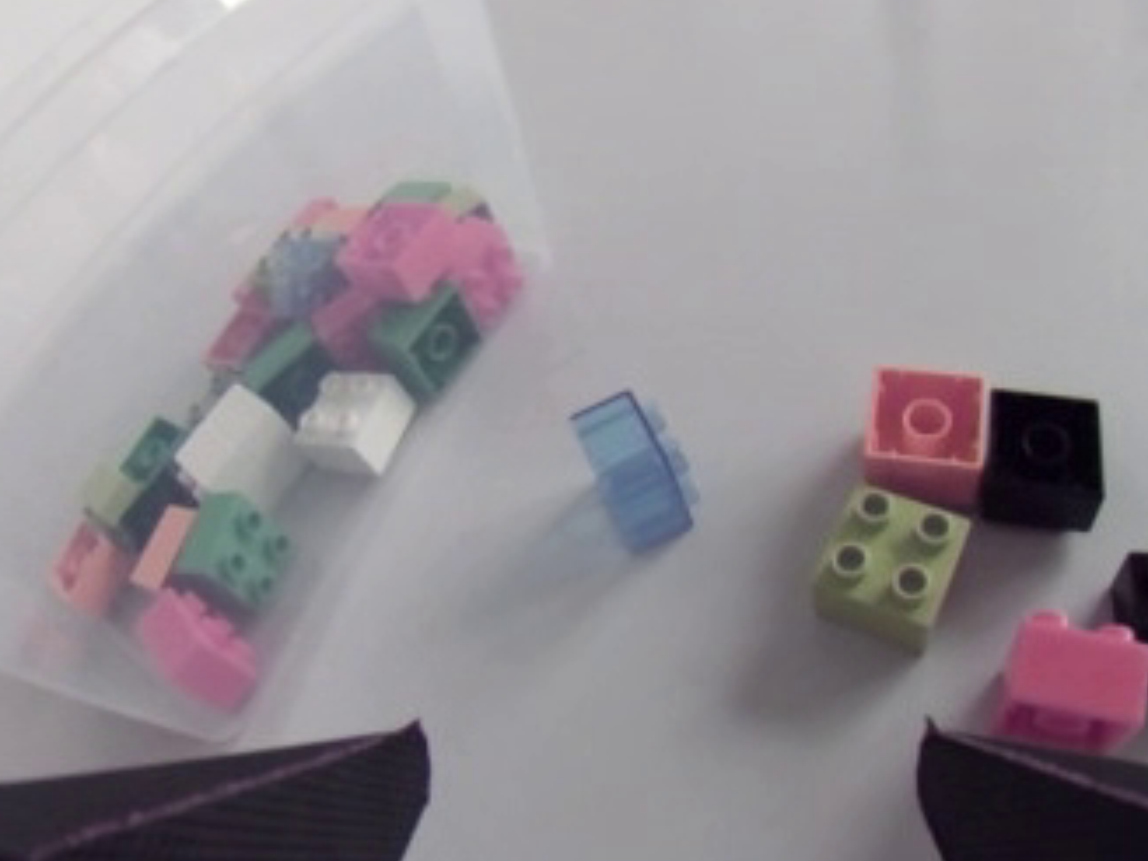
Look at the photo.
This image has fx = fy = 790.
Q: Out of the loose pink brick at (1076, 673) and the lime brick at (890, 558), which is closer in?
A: loose pink brick
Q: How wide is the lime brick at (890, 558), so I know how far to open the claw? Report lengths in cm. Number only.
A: 3.1
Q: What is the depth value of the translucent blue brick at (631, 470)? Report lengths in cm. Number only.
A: 20.8
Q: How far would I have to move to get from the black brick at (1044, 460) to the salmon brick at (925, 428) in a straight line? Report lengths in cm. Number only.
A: 3.5
